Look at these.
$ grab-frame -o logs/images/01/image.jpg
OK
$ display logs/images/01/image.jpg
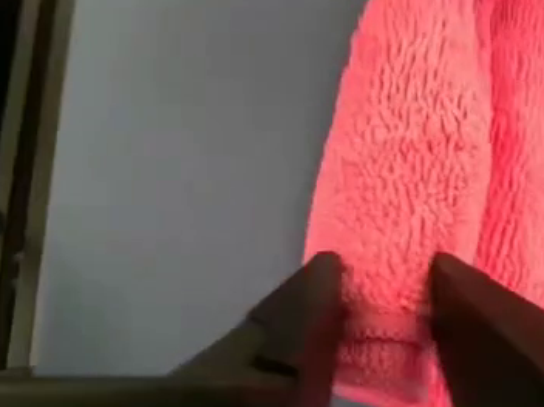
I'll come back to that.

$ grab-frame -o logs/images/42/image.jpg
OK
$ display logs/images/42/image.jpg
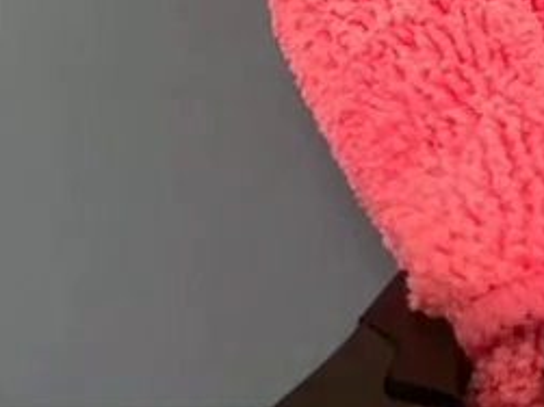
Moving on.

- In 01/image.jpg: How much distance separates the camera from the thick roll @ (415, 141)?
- approximately 10.9 centimeters
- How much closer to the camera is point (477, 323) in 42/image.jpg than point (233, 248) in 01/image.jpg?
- 10.7 centimeters
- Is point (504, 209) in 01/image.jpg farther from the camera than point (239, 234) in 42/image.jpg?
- no
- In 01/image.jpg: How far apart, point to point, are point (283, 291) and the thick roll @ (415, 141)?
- approximately 4.9 centimeters
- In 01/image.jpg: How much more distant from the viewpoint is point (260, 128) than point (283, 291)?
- approximately 10.8 centimeters
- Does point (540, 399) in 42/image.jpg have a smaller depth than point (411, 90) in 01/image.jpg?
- yes
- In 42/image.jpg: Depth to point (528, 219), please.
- approximately 8.7 centimeters
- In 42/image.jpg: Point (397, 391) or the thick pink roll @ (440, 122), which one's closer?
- point (397, 391)
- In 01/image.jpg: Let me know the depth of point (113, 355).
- approximately 17.4 centimeters
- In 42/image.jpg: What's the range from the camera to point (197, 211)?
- approximately 18.3 centimeters
